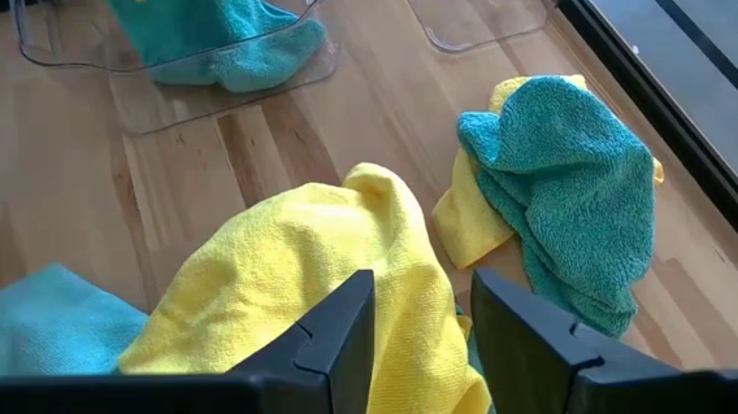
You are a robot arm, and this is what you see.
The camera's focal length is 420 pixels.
Depth reading at the surface at (x=89, y=5) (cm)? Round it.
Answer: 48
Depth reading at the surface at (x=187, y=279) (cm)? Round it.
Answer: 29
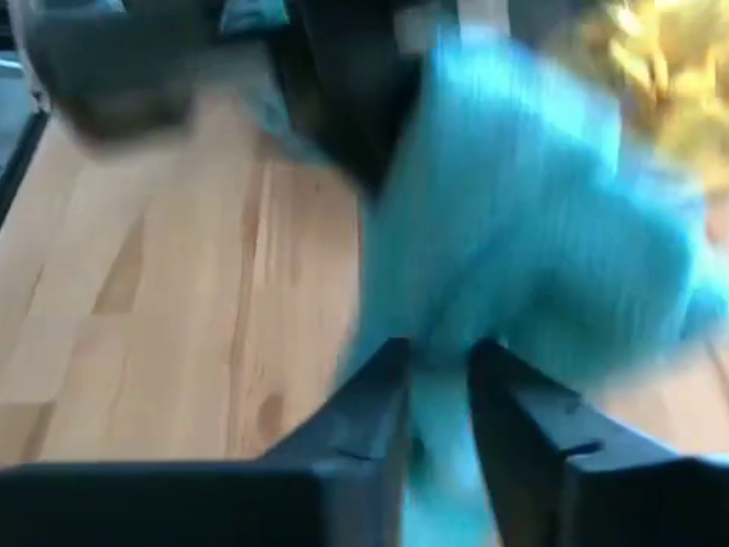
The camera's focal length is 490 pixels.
Depth reading at the surface at (x=75, y=330) (cm)? Round it.
Answer: 40
Depth reading at the surface at (x=40, y=172) (cm)? Round it.
Answer: 49
